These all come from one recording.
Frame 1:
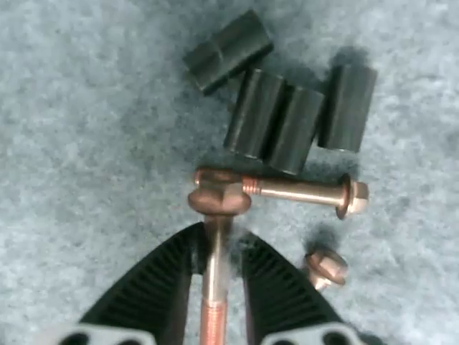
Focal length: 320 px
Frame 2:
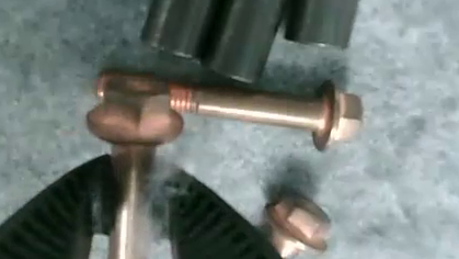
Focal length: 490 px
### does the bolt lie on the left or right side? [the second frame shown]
Right.

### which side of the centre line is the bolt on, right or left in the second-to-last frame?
Right.

